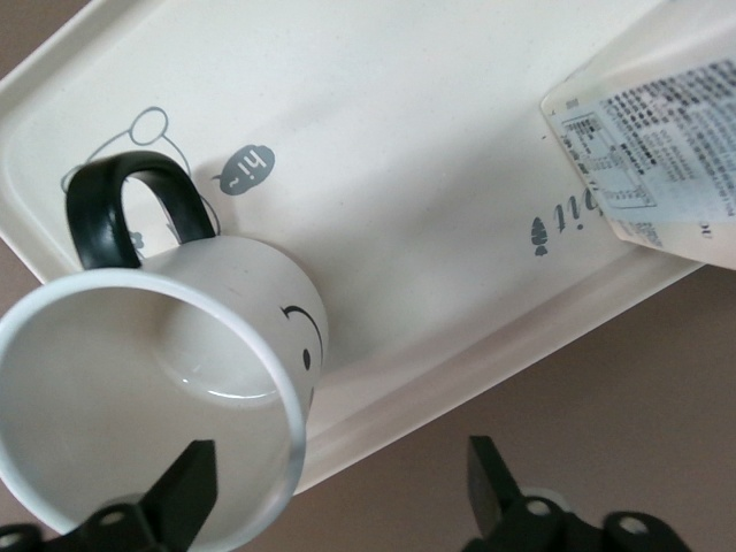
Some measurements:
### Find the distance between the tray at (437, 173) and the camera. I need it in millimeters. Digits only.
189

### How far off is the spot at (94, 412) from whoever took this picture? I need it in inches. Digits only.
6.5

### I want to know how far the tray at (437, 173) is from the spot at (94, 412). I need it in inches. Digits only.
6.4

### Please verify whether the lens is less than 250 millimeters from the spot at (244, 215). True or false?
true

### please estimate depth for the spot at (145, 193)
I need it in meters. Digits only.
0.195

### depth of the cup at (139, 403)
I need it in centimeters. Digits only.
18.4

